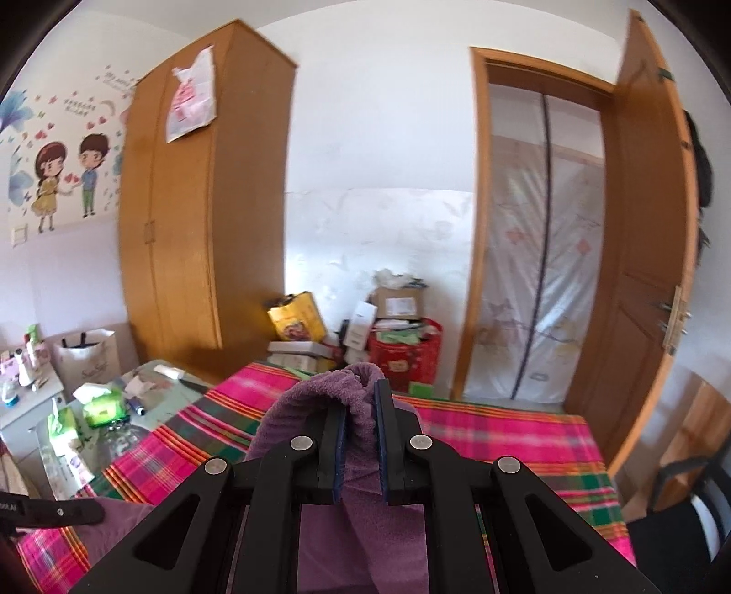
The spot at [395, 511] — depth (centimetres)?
Around 10.5 cm.
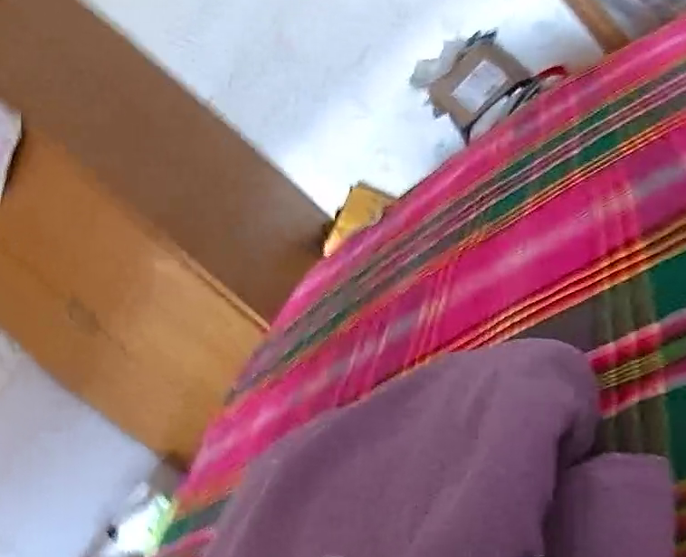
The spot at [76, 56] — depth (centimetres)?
Around 141.0 cm.
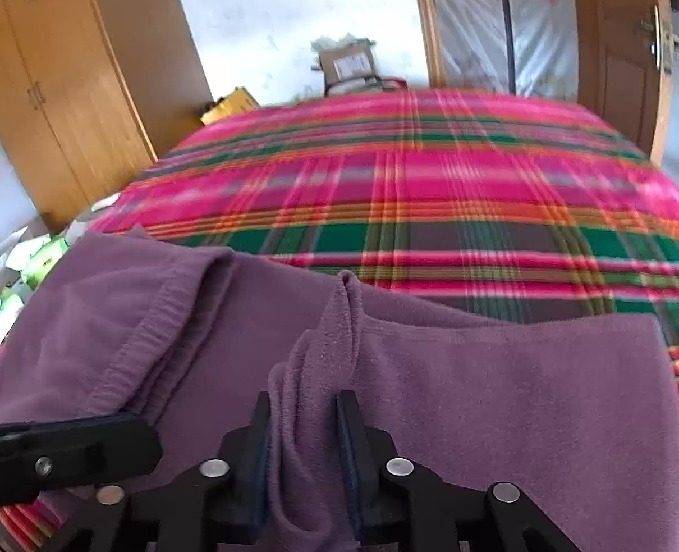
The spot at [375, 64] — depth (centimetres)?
Around 121.7 cm.
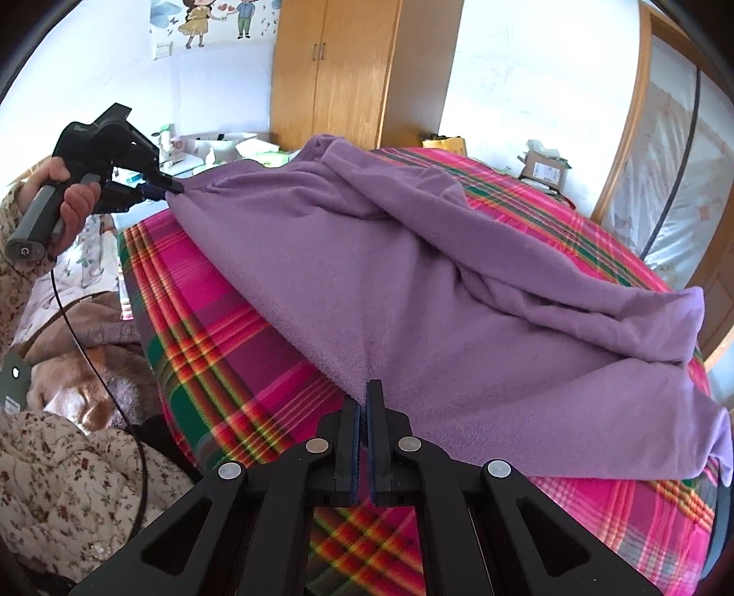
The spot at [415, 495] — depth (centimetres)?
Around 6.5 cm.
